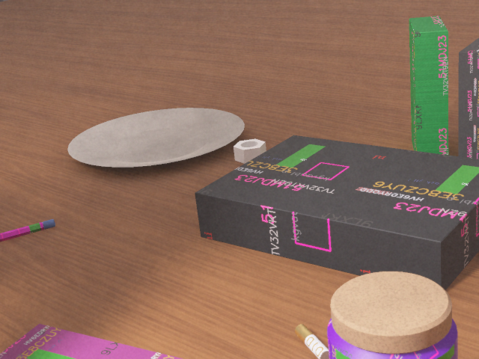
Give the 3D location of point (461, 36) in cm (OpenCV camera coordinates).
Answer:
(46.7, -30.1, 158.2)

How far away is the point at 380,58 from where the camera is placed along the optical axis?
147.7cm

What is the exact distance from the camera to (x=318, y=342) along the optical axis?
59.7 centimetres

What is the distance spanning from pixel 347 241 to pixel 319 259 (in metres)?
0.041

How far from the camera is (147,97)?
1390mm

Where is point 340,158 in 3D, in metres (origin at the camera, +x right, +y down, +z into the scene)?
(0.114, -0.023, 0.846)

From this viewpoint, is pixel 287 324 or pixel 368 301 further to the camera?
pixel 287 324

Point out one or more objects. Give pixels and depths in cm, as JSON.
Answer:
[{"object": "box", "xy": [350, 208], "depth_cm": 72.2}, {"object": "plate", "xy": [156, 137], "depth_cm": 115.2}]

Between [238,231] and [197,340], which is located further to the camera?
[238,231]

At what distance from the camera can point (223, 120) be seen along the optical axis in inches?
45.73

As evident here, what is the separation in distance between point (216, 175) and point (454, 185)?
0.344 m

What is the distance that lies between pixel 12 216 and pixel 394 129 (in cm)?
54.0

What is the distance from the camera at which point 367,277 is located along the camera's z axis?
0.458 metres

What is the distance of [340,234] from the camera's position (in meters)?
0.702

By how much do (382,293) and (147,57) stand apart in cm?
136.1

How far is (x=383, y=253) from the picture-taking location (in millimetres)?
680

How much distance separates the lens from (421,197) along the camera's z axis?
728mm

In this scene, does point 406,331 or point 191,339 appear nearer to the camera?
point 406,331
